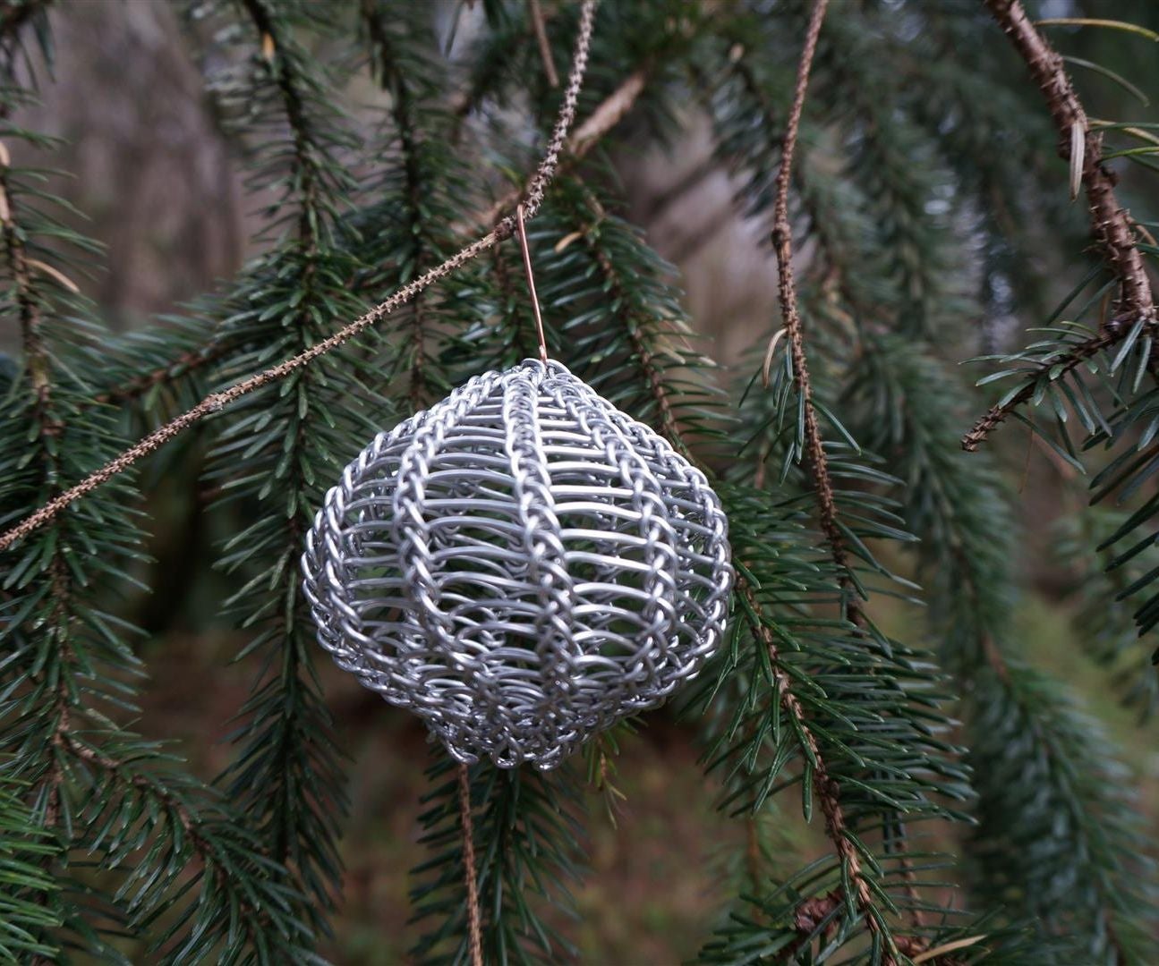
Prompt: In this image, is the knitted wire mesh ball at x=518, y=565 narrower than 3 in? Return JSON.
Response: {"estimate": true}

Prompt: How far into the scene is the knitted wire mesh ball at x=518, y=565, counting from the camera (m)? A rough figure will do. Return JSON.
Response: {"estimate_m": 0.19}

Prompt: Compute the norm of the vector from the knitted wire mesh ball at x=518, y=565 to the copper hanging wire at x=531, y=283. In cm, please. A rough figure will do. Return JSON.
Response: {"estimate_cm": 5}

